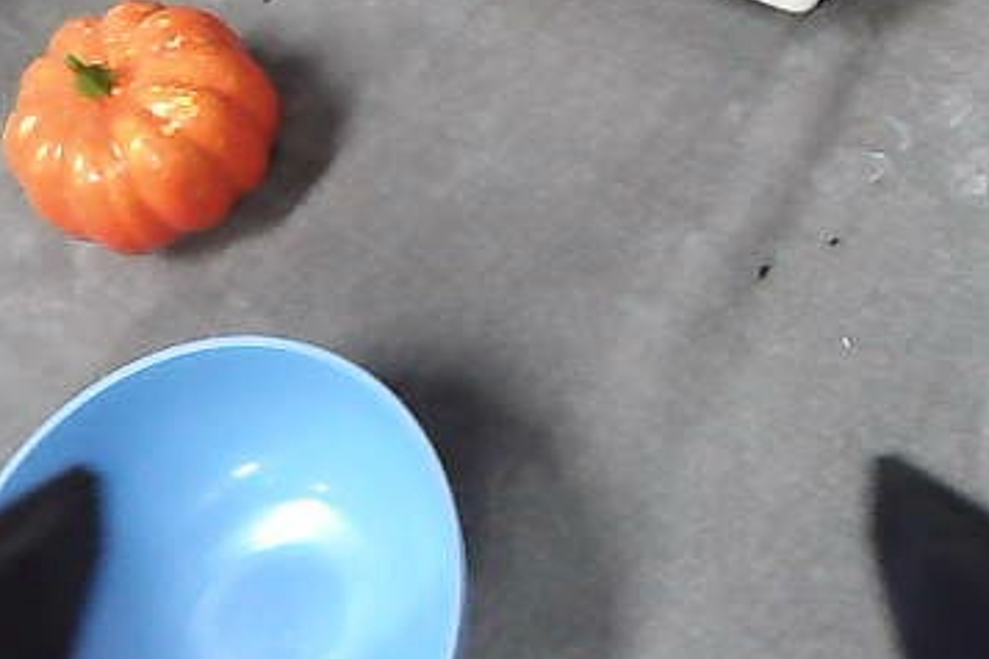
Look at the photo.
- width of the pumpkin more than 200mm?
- no
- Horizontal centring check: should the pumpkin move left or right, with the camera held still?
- right
